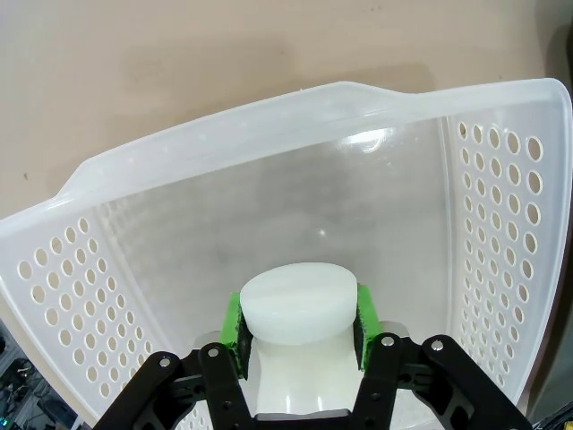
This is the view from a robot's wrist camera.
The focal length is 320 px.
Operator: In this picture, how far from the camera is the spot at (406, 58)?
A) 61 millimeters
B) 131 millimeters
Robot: B
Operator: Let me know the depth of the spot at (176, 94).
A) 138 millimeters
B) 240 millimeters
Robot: A
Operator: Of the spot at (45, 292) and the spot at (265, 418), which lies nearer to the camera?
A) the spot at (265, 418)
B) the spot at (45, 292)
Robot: A
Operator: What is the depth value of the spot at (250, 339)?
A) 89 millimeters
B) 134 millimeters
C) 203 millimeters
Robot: B
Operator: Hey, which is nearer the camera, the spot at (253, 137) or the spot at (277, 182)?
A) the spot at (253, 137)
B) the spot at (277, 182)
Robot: A
